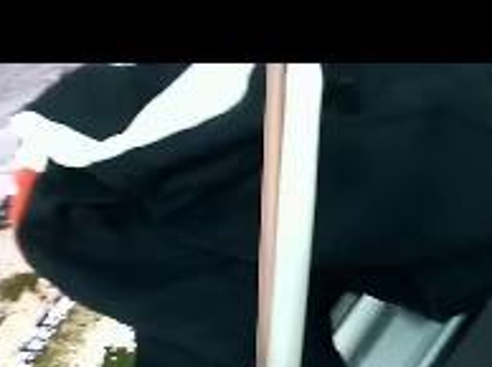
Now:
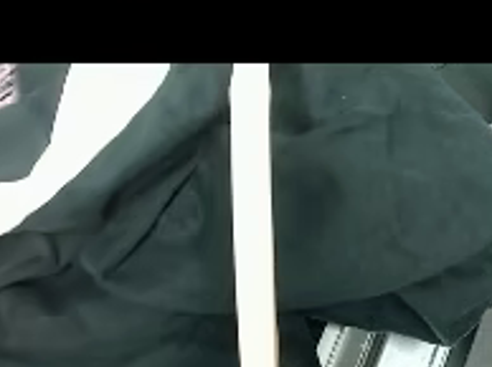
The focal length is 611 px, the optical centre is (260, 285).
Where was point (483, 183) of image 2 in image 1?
out of view
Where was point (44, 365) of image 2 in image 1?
[100, 274]
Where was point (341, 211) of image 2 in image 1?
[371, 187]
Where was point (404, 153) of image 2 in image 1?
[438, 147]
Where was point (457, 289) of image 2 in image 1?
[458, 273]
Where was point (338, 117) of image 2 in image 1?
[387, 106]
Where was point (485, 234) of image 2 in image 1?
[491, 228]
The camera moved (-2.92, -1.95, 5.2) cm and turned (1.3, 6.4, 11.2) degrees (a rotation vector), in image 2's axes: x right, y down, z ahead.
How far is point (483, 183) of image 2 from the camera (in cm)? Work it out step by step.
Match in image 1: out of view, so can't triangulate
Depth by eye ≈ 31.5 cm
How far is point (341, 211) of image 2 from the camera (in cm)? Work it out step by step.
Match in image 1: (371, 187)
Lens distortion: small
With the camera's turn undone = (371, 187) rotated by (-1.3, -6.4, -11.2) degrees = (282, 189)
Shift in x = 282 - 341 = -59 px
Pixels from centre = 282 - 260 = 22 px
Depth = (focal length · move right - pixels from centre · move ahead) / shift = (611 · (-2.92) - 22 · 5.2) / (-59) = (-1784.12 - 114.4) / (-59) = -1898.52 / (-59) = 32.2 cm
